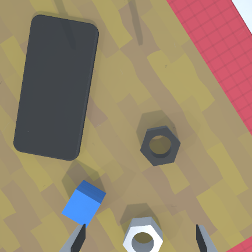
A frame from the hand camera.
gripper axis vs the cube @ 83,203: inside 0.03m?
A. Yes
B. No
B
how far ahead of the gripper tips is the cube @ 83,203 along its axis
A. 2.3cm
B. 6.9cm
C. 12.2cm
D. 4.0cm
C
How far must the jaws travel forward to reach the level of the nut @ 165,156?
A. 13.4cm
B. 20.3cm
A
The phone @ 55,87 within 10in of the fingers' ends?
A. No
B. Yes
B
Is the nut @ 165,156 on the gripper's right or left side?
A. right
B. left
A
